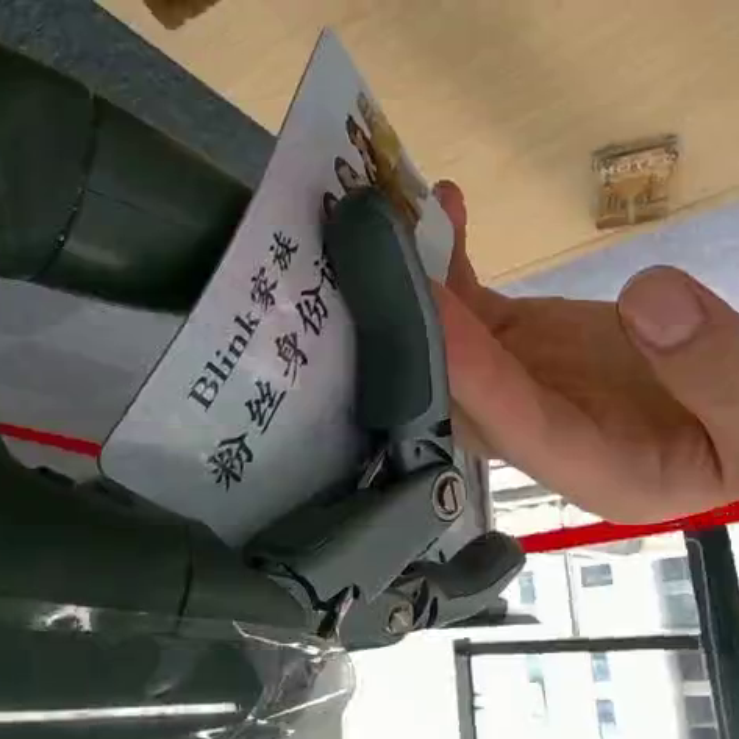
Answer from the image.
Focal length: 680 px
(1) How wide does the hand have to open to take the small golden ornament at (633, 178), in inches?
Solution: About 2.0 in.
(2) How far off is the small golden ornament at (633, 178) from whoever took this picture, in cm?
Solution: About 46.7 cm.
